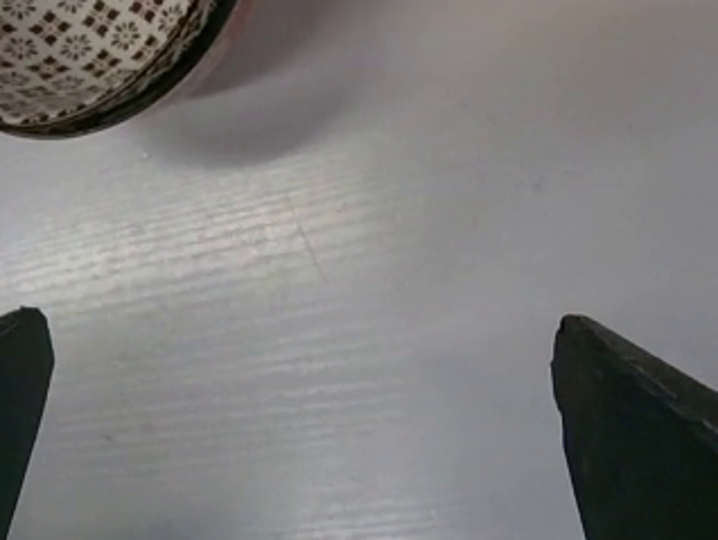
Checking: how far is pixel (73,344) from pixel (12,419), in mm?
about 174 mm
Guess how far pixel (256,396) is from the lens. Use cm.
about 28.5 cm
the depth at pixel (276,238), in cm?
about 28.4 cm
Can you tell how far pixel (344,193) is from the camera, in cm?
about 27.9 cm
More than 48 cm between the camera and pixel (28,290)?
no
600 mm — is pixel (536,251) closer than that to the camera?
yes
